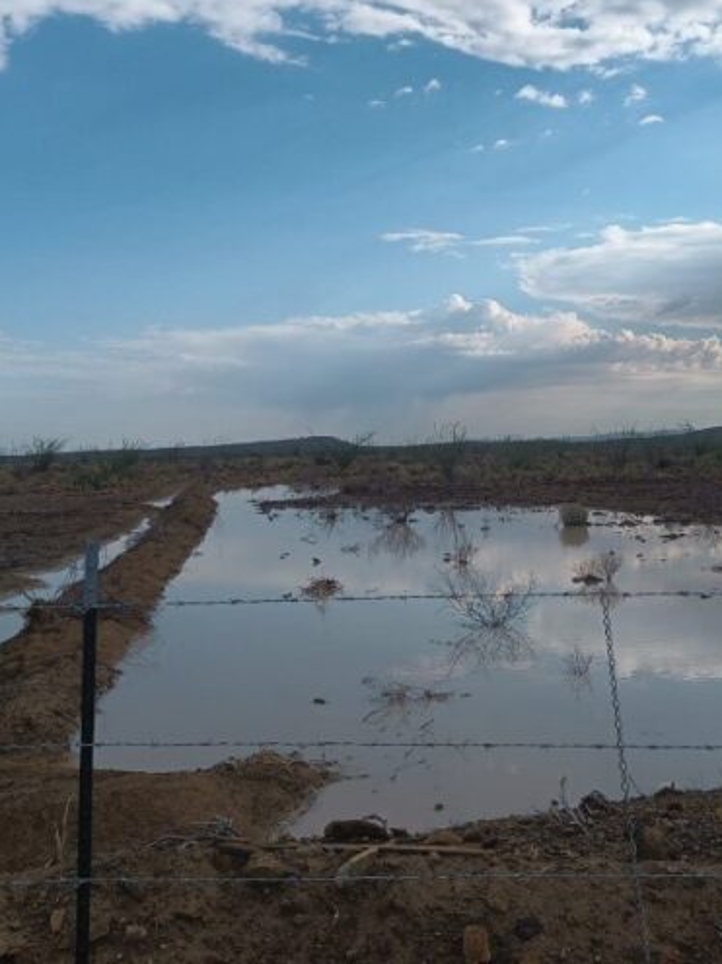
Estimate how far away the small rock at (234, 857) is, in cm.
535.2
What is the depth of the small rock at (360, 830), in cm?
587.5
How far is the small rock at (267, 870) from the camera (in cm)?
510.9
